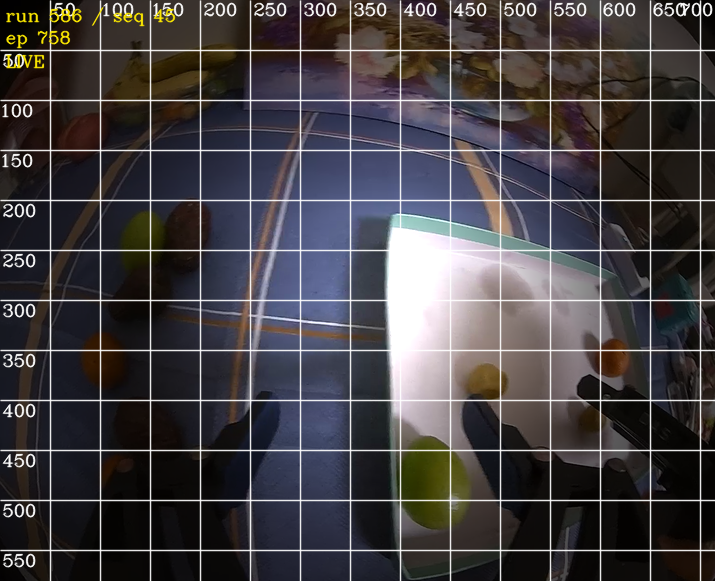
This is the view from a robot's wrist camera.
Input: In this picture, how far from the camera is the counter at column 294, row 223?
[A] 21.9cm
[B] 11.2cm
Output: A
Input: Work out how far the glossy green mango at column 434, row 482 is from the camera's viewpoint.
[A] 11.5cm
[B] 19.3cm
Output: A
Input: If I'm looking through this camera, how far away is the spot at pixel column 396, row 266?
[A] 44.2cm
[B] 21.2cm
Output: B
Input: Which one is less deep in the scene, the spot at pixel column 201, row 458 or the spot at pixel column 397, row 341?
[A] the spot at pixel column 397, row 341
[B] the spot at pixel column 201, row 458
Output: B
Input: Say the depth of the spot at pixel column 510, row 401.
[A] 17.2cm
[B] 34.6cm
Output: A
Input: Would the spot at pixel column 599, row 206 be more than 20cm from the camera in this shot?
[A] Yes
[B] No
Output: A
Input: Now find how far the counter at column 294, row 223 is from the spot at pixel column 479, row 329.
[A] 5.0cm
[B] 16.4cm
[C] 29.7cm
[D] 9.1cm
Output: B
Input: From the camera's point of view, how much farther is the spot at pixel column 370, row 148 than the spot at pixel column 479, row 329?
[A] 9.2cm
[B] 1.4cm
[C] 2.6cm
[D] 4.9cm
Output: A
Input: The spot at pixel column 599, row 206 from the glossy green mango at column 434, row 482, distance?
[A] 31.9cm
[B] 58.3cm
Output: B
